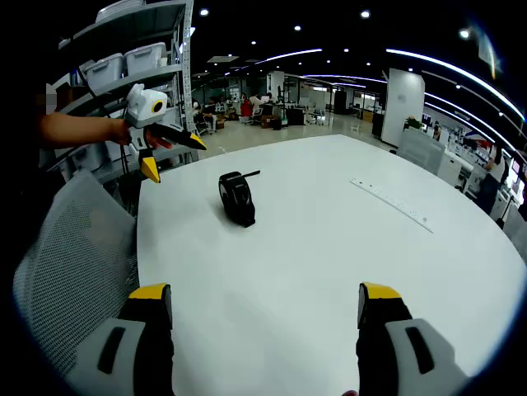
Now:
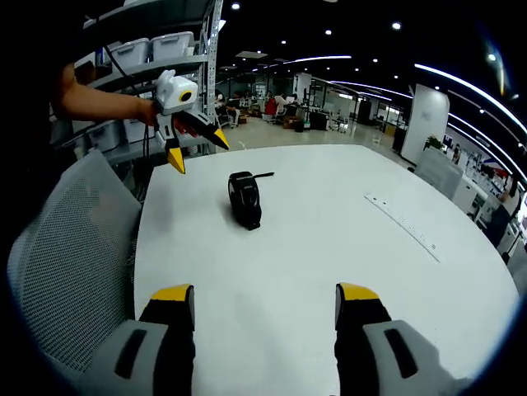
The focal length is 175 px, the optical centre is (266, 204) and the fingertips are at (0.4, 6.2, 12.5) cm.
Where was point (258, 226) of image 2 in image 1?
[253, 222]
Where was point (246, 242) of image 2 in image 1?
[242, 241]
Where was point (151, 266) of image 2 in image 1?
[149, 278]
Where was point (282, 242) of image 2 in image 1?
[279, 235]
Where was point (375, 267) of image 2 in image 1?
[372, 248]
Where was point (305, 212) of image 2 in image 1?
[297, 204]
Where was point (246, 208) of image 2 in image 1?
[239, 206]
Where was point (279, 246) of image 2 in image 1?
[276, 239]
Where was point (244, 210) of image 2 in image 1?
[238, 209]
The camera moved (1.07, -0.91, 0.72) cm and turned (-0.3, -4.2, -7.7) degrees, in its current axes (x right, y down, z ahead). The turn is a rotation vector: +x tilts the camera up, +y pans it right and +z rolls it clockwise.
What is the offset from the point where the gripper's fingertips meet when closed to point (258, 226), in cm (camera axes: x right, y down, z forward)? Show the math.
Same point in image 1: (253, 222)
Lens distortion: small
Corrected for the turn = (253, 222) rotated by (0.3, 4.2, 7.7) degrees = (264, 220)
Parallax in x = 264 − 258 = 6 px, too small to triangulate
Estimated depth ≈ 32.4 cm
Right of the camera = (x − centre x) × depth ÷ focal length = (258 − 266) × 32.4 ÷ 175 = -1.5 cm
Down from the camera = (y − centre y) × depth ÷ focal length = (226 − 204) × 32.4 ÷ 175 = 4.1 cm
Offset = (right, down, depth) − fingertips = (-1.5, 4.1, 32.4) − (0.4, 6.2, 12.5) = (-1.9, -2.1, 19.9) cm
Between the fingers? no
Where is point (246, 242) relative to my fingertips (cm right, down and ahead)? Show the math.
Same point in image 1: (242, 241)
Lens distortion: small
Corrected for the turn = (242, 241) rotated by (0.3, 4.2, 7.7) degrees = (250, 237)
Parallax in y = 237 − 242 = -5 px, too small to triangulate
Estimated depth ≈ 29.6 cm
Right of the camera ≈ -3.4 cm
Down from the camera ≈ 6.7 cm
Offset = (right, down, depth) − fingertips = (-3.4, 6.7, 29.6) − (0.4, 6.2, 12.5) = (-3.8, 0.5, 17.1) cm
Between the fingers? no
